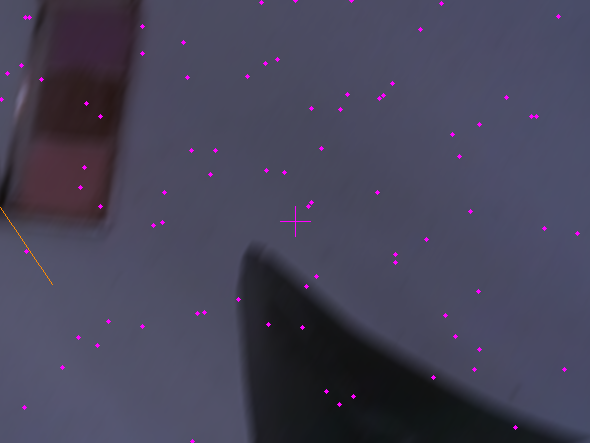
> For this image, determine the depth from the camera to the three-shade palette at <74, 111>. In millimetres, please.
343mm.
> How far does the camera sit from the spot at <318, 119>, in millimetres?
353mm.
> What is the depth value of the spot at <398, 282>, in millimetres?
333mm.
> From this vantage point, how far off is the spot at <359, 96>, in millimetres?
357mm.
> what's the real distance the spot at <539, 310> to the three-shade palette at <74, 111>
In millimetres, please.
196mm.
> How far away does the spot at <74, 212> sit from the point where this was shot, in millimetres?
329mm.
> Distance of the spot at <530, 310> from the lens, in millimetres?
333mm.
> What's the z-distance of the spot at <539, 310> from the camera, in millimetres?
333mm.
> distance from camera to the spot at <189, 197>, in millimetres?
339mm.
